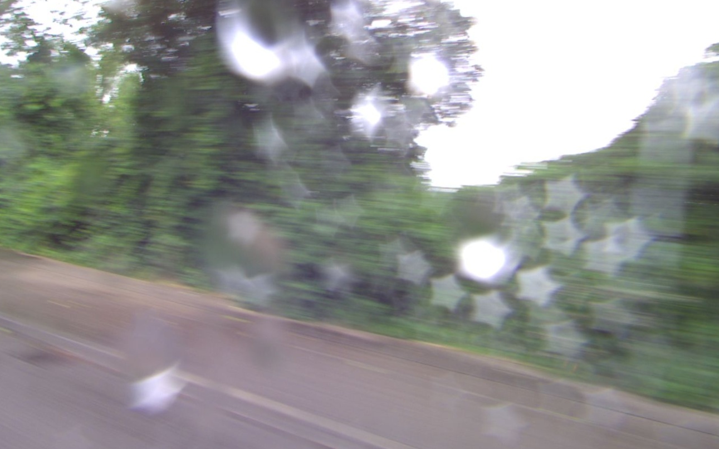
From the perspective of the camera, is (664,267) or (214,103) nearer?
(664,267)

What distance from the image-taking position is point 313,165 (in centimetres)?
949

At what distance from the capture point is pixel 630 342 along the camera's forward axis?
7008mm

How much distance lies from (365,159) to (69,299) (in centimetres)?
553

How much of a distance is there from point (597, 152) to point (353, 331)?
4.21m

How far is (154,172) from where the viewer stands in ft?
37.6

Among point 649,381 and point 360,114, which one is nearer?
point 649,381

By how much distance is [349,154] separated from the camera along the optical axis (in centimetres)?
1063

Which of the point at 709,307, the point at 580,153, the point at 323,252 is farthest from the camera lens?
the point at 323,252

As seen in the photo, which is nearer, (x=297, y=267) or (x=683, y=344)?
(x=683, y=344)

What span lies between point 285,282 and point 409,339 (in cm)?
209

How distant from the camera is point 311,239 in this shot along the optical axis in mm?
8762

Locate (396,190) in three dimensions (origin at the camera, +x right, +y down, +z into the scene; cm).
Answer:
(59, -55, 927)

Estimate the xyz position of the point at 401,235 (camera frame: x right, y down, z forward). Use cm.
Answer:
(63, 16, 864)

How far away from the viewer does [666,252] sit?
694 centimetres

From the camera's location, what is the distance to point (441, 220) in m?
8.87

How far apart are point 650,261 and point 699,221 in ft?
3.33

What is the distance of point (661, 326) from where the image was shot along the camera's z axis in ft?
25.7

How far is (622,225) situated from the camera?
7286mm

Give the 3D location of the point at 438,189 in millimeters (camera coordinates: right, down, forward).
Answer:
(1434, -617, 10364)

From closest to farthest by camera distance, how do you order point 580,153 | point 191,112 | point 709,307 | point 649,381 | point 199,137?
point 649,381 < point 709,307 < point 580,153 < point 199,137 < point 191,112

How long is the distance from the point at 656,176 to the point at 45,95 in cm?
1587

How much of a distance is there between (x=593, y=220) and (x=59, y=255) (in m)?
11.1
